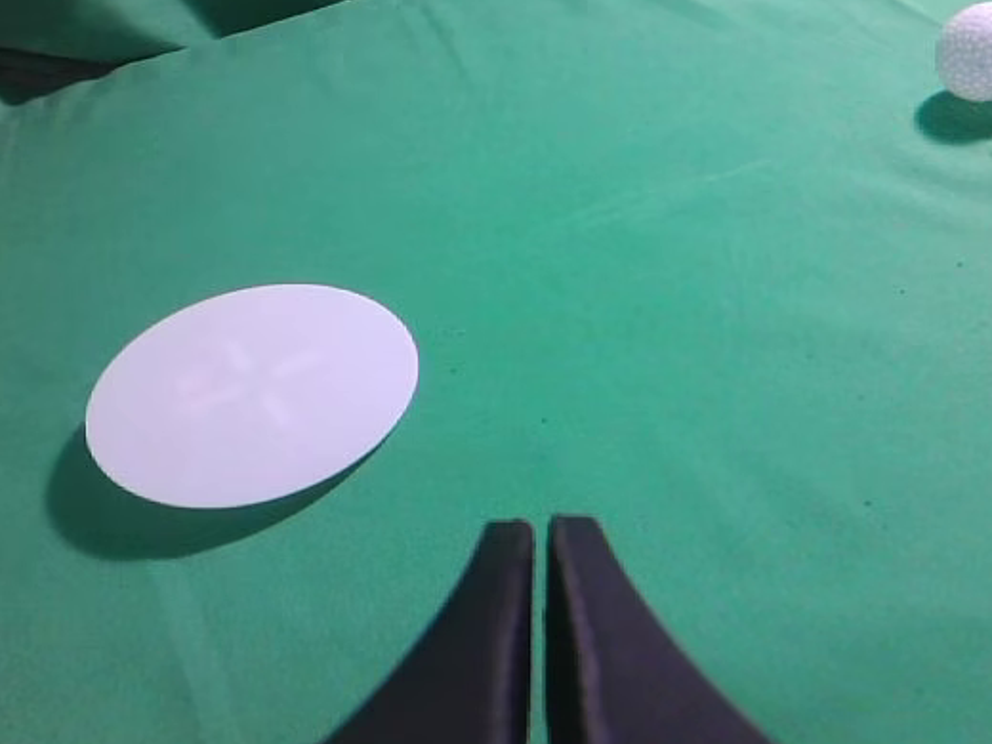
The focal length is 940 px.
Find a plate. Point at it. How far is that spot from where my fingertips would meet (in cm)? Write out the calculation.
Where the fingertips would meet: at (544, 590), depth ≈ 12.0 cm
Plate: at (252, 395), depth ≈ 34.0 cm
Ahead = object depth − fingertip depth = 34.0 − 12.0 = 22.0 cm
Right of the fingertips ≈ -10.1 cm
Down from the fingertips ≈ -1.3 cm
Total distance = √(ahead² + right² + down²) = √(22.0² + (-10.1)² + (-1.3)²) = 24.2 cm
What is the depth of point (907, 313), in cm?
31.7
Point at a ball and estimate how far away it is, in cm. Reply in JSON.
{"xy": [989, 50], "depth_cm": 38.2}
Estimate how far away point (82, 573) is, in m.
0.300
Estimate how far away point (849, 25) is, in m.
0.489
